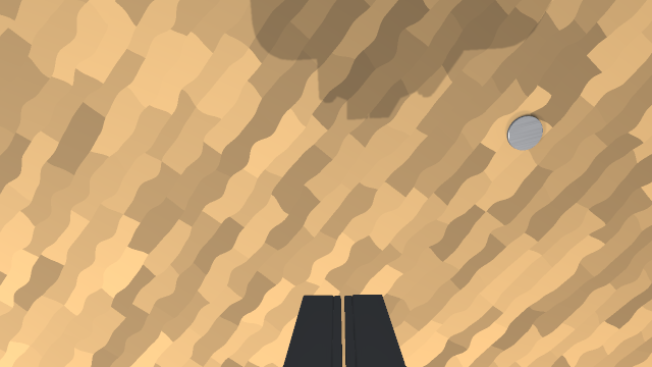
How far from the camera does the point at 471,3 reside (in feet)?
0.633

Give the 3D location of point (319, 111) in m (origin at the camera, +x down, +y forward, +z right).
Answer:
(-0.039, 0.207, -0.004)

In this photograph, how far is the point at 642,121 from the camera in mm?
214

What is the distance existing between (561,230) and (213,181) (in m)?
0.209

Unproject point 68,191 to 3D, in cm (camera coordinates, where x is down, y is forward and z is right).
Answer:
(0.4, 21.6, -14.4)

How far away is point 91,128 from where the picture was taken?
20.6 cm

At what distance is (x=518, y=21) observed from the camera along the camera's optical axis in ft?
0.644

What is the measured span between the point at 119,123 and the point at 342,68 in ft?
0.401

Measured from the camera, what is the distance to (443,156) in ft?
0.711

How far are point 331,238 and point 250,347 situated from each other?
3.71 inches

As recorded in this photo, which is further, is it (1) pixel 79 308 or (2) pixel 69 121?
(1) pixel 79 308

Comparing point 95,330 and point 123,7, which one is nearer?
point 123,7

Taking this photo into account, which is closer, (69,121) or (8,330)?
(69,121)

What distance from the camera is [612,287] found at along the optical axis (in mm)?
247

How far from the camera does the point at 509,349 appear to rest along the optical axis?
0.260 metres

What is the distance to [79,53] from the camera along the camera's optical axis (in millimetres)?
194

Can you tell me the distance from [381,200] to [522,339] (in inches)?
5.55
